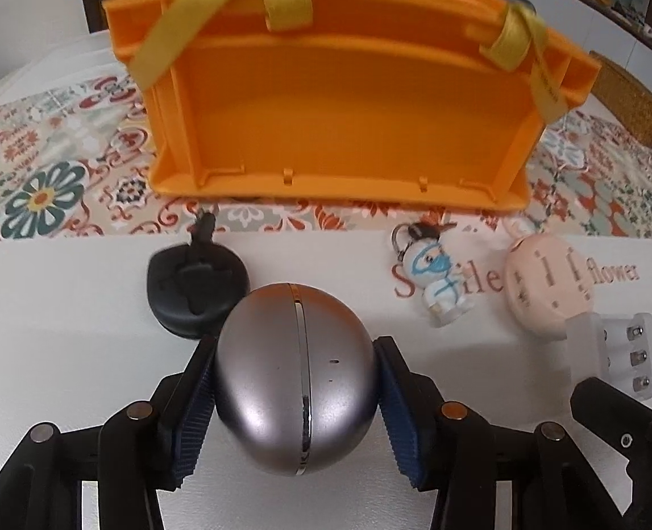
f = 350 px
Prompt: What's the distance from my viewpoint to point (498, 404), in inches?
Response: Around 6.7 in.

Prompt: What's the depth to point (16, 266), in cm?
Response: Around 18.1 cm.

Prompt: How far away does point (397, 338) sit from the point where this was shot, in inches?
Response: Around 7.4 in.

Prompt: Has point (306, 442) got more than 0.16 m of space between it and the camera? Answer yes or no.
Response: No.

